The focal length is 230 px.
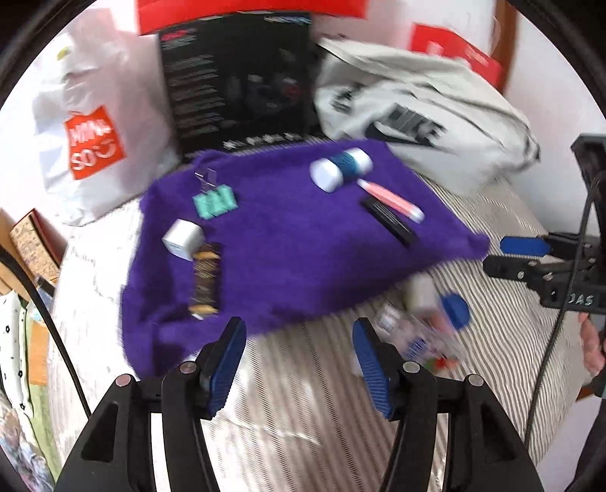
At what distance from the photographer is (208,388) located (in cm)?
6.7

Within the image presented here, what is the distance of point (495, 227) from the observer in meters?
0.27

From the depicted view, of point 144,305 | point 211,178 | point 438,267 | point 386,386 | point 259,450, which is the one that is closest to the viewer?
point 386,386

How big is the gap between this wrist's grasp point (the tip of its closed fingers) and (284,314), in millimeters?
41

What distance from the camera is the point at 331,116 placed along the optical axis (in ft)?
1.04

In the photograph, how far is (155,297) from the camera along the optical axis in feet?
0.56

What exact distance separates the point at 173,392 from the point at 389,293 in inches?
7.68

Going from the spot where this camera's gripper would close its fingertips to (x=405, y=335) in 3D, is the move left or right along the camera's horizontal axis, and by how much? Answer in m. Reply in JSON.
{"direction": "right", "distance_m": 0.080}

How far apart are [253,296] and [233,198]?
134 mm

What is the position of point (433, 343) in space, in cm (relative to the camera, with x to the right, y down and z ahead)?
(10.1, 6.1, 14.6)

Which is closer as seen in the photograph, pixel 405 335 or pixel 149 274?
pixel 405 335

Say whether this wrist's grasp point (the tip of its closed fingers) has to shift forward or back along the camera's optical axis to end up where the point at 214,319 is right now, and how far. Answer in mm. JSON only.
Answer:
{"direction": "forward", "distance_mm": 23}

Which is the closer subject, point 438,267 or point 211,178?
point 438,267

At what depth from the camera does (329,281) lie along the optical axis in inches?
8.25

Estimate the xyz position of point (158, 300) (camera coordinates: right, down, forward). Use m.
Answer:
(-0.122, 0.032, 0.173)

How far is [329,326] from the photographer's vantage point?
0.19 m

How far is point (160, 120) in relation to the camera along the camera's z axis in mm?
241

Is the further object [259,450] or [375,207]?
[375,207]

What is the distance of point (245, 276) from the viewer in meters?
0.21

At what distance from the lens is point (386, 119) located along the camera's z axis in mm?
274

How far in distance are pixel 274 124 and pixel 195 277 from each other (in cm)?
26.3

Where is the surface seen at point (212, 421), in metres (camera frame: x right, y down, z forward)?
(-0.068, 0.124, 0.141)

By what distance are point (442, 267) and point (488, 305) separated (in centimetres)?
7.7

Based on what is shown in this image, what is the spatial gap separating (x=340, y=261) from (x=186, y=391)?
183mm

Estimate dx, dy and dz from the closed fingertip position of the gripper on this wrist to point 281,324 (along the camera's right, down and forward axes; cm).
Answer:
(-1.4, 1.5, 5.1)

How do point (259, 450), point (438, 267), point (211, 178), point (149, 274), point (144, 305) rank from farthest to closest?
point (211, 178) → point (438, 267) → point (149, 274) → point (144, 305) → point (259, 450)

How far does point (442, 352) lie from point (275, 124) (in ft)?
1.19
